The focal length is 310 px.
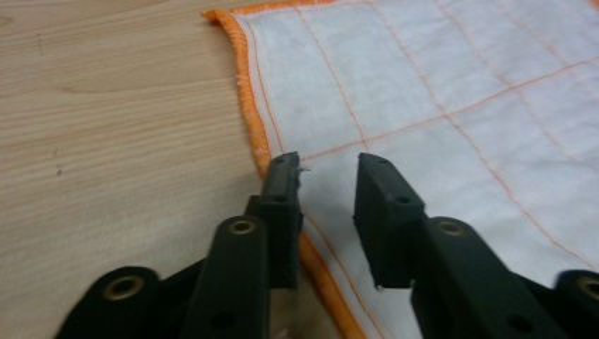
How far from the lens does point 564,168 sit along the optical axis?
0.463ft

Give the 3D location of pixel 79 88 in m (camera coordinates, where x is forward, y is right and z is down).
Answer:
(0.130, -0.094, -0.035)

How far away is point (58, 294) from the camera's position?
9.3 centimetres

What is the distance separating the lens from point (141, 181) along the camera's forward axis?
4.47 inches

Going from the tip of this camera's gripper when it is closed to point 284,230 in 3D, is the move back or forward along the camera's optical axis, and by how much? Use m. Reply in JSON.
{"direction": "back", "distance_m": 0.039}

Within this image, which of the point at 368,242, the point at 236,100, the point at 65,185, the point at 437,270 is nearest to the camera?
the point at 437,270

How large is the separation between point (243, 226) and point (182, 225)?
0.046 metres

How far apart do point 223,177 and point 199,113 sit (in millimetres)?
33

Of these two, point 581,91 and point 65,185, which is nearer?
point 65,185

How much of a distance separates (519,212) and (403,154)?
53 millimetres

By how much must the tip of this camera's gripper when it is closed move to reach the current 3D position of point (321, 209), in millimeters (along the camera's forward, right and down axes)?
(4, -1, 8)

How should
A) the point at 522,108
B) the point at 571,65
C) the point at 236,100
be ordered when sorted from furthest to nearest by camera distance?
1. the point at 571,65
2. the point at 522,108
3. the point at 236,100

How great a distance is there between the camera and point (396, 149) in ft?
0.444

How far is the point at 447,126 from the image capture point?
0.477 feet

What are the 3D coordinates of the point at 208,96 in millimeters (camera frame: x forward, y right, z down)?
(136, -41, -33)

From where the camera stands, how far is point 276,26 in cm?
16.4

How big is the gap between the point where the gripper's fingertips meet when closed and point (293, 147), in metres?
0.026

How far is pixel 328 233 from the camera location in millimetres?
113

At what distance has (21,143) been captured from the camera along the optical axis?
0.115m

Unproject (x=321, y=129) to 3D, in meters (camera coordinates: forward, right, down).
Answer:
(0.135, 0.010, -0.018)

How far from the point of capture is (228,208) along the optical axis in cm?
11.3

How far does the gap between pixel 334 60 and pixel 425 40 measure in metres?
0.060

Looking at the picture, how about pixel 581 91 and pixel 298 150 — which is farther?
pixel 581 91

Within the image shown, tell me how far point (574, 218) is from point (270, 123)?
0.444 ft

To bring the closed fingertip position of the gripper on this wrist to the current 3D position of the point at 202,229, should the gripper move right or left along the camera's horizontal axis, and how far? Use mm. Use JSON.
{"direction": "left", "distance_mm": 44}

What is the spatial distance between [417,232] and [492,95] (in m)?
0.126

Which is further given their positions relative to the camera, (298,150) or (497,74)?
(497,74)
